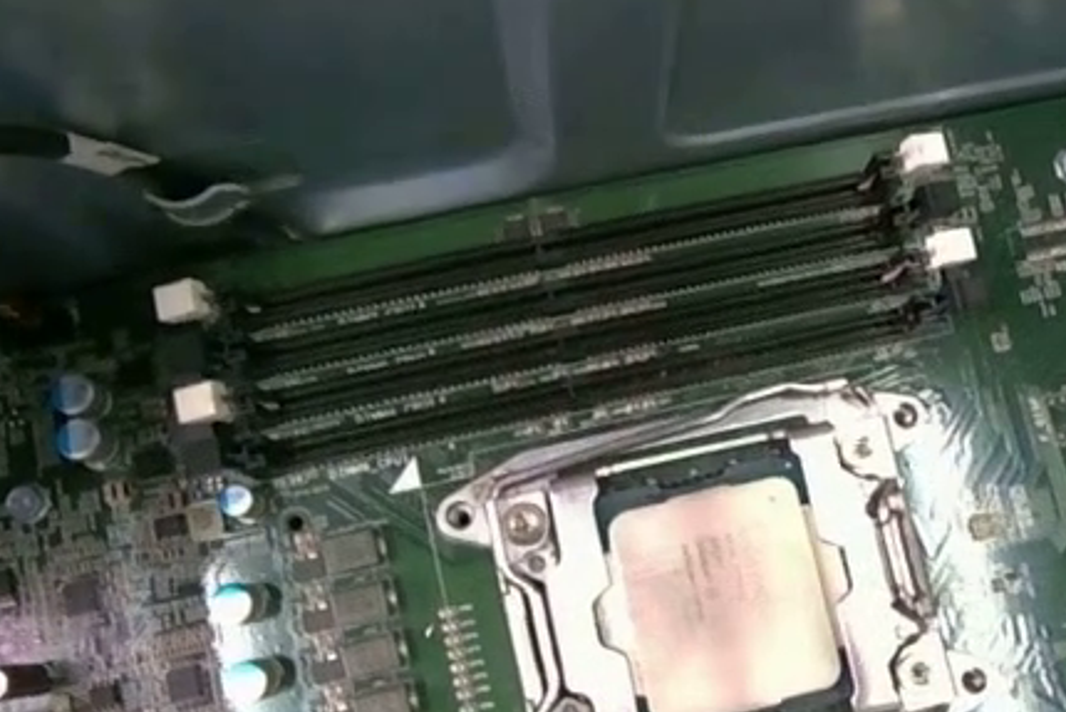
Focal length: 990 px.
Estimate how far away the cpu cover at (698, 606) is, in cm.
19.8
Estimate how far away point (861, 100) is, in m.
0.205
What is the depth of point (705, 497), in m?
0.194
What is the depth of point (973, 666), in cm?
20.0
